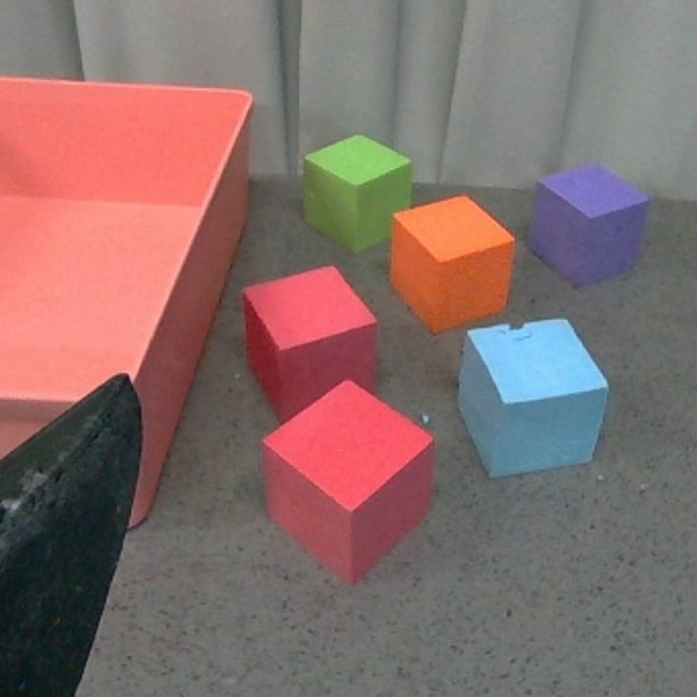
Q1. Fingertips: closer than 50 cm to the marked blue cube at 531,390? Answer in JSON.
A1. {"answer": true}

